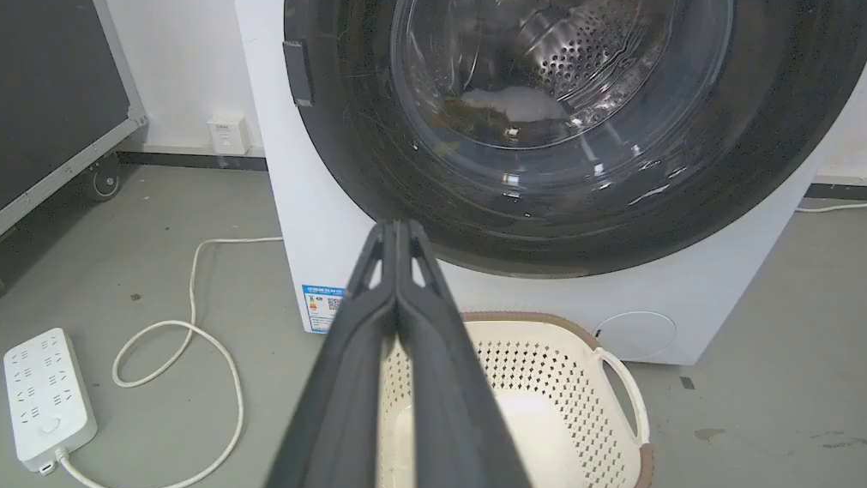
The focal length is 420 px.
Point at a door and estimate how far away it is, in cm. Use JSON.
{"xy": [346, 140], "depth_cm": 44.8}
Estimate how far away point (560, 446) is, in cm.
56.2
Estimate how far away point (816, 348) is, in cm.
68.0
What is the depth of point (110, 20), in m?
1.008
